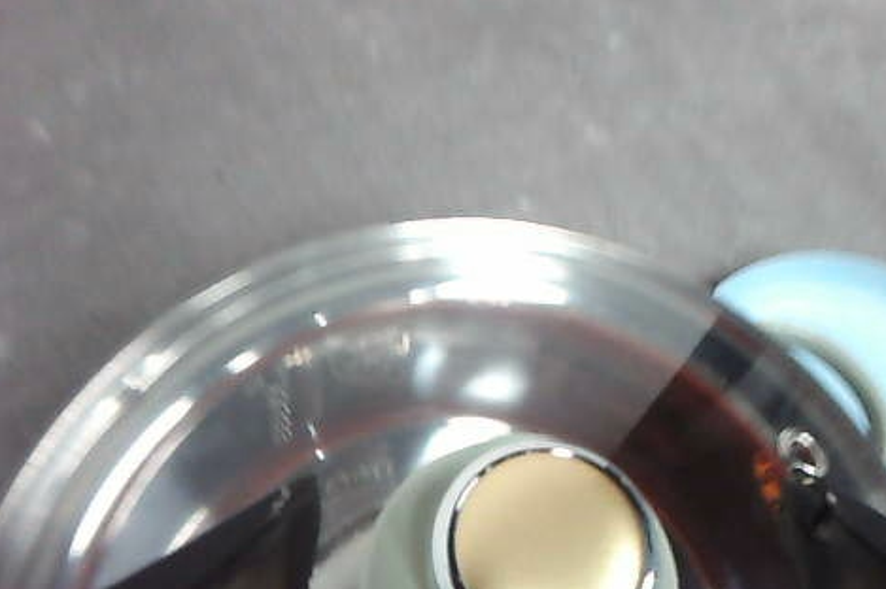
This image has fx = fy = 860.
If I slice the image with a vertical cut through the gripper, which piece, left or right, would not contain the lid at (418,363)? -> right
If the arm jogs its gripper a bit to the left in the camera image, does that move it away from or toward the lid? -> toward
A robot reported the lid as the less distant object compared with the pale round knob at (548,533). Was that report accurate? -> no
Imagine walking toward the camera from a point far beyond both objects along its line of sight. Which would you reach second, the pale round knob or the lid? -> the pale round knob
